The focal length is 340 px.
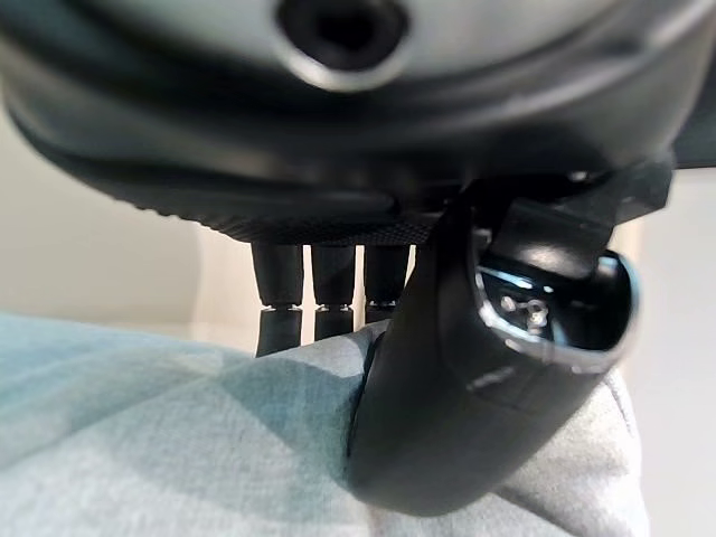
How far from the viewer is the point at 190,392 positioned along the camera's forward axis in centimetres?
9.7

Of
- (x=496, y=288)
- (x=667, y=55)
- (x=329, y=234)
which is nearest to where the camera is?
(x=667, y=55)

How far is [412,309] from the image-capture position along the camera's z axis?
0.076 meters

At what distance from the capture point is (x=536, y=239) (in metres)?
0.067

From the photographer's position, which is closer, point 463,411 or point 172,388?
point 463,411

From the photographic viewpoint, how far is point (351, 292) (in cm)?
15.3

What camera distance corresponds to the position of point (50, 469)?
0.260 ft

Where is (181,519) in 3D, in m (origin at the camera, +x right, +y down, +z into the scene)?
(-0.044, 0.055, 0.078)

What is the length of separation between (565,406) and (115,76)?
0.089 m

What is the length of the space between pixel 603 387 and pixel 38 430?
149 mm

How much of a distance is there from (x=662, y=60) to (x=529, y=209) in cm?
2.7

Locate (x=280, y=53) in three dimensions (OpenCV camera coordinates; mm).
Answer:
(-12, -30, 44)

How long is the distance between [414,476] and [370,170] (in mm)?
72

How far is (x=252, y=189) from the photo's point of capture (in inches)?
2.52

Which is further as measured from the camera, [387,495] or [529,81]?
[387,495]

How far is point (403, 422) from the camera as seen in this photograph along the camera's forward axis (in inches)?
3.11

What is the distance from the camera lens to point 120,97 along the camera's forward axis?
48 mm

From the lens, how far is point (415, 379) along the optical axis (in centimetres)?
7.5

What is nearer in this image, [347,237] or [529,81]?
[529,81]

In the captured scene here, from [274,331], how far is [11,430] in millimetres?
77

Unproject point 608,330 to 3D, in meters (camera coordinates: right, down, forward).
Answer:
(0.042, 0.009, 0.061)

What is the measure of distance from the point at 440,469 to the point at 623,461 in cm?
5.2

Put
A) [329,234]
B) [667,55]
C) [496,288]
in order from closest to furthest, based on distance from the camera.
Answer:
[667,55] < [496,288] < [329,234]
